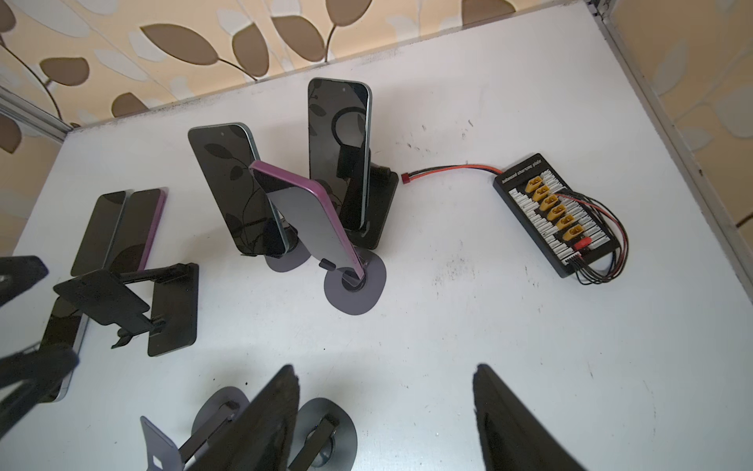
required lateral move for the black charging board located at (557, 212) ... right
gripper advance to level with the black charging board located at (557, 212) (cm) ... 23.1
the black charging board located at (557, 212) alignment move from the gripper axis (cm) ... right 20.8, down 3.6
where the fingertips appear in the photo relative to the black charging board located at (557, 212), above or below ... below
